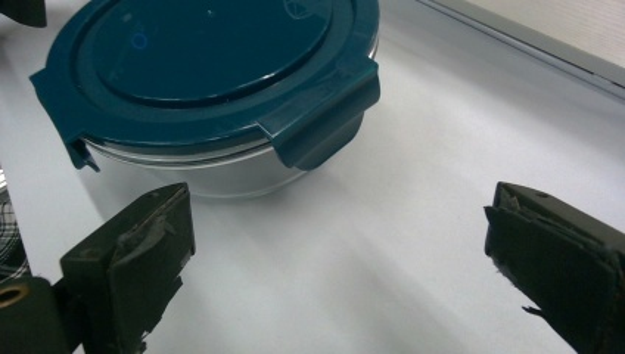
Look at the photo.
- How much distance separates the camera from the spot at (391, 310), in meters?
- approx. 0.136m
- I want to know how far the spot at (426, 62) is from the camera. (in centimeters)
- approx. 21.6cm
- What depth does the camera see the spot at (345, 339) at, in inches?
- approx. 5.2in
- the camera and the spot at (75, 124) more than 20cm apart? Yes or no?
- no
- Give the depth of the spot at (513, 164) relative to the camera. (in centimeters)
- approx. 16.8cm
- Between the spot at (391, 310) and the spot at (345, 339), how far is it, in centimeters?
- approx. 2.3cm
